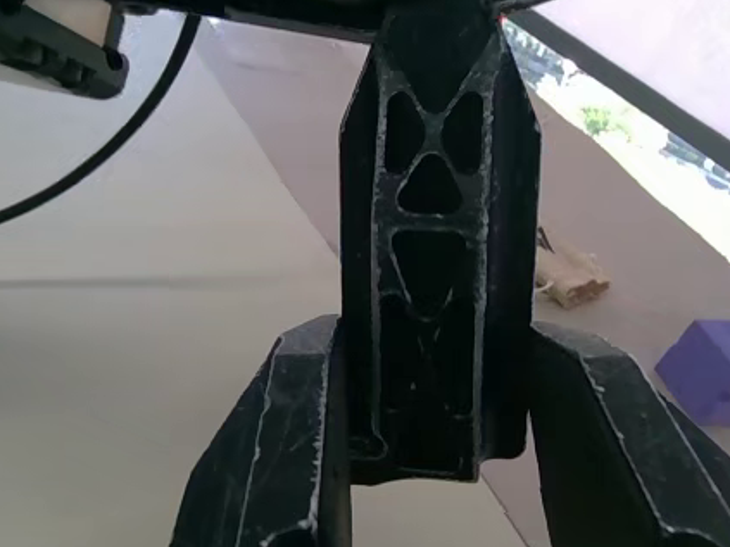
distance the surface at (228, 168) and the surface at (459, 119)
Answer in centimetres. 38.4
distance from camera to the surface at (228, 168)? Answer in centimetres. 44.8
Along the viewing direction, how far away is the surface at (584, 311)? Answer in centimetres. 45.4
